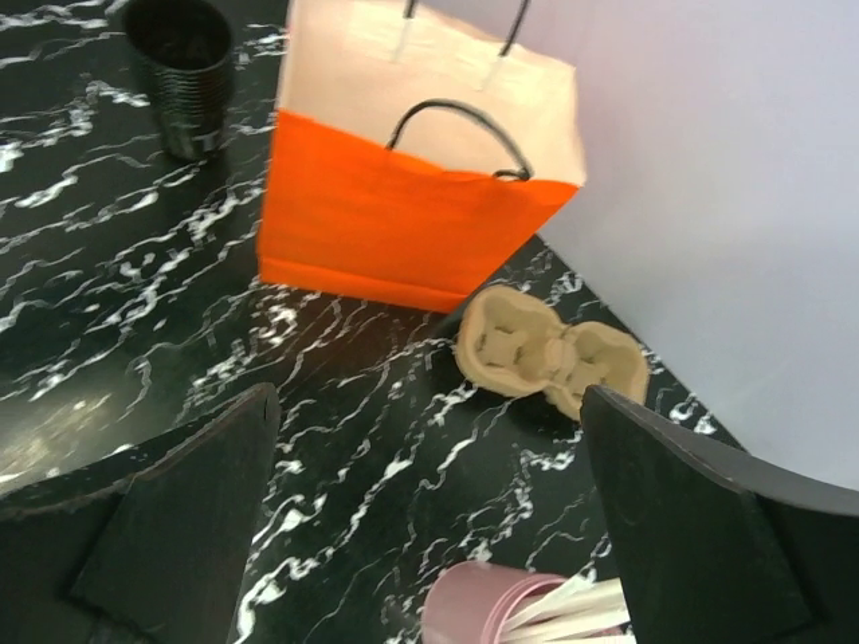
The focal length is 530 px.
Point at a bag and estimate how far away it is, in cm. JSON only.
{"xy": [368, 220], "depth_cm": 40.8}
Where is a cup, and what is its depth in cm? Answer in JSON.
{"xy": [180, 39], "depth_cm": 49.0}
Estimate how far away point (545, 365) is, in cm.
54.7
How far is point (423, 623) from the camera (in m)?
0.488
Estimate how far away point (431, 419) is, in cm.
55.7
